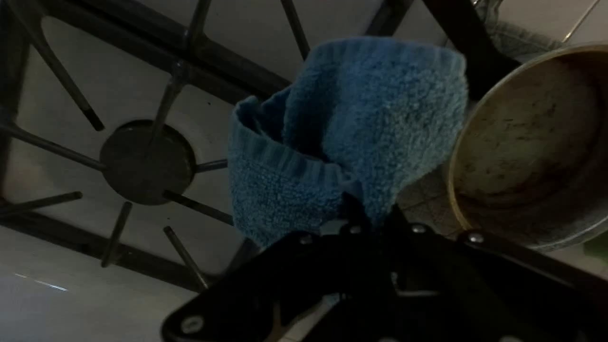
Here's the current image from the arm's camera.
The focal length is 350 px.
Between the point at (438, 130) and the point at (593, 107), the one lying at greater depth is the point at (593, 107).
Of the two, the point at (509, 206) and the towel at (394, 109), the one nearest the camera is the towel at (394, 109).
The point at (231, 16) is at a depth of 26.9 cm.
